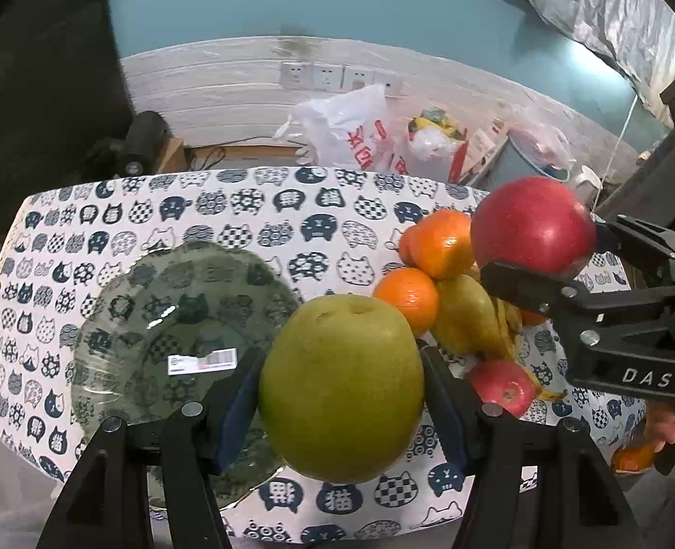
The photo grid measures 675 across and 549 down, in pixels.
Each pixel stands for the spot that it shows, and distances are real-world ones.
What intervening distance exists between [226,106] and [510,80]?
859 mm

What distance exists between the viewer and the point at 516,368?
224mm

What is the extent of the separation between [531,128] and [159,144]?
3.582ft

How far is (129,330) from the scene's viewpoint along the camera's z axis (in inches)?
10.34

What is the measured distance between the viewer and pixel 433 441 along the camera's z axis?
23.5 cm

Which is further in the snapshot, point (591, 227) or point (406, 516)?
point (406, 516)

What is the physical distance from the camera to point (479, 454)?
0.197ft

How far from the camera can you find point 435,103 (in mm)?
738

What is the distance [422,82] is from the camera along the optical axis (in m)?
0.68

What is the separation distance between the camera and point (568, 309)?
8.3 cm

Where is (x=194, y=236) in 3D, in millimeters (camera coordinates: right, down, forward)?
(-170, -45, 318)

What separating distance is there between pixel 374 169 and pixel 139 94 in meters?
0.78

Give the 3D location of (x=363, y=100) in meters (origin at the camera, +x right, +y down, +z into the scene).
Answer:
(0.066, -0.455, 0.673)

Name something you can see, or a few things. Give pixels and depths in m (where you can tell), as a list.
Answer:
- white plastic bag (347, 134): 0.668 m
- green pear (342, 388): 0.079 m
- yellow pear (464, 316): 0.248 m
- green glass plate (151, 316)
- cat-print cloth (246, 211): 0.330 m

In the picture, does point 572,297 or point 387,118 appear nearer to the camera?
point 572,297

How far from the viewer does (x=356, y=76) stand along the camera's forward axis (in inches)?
26.58

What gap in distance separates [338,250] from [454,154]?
0.51 meters

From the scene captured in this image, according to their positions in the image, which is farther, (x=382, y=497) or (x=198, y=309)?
(x=198, y=309)
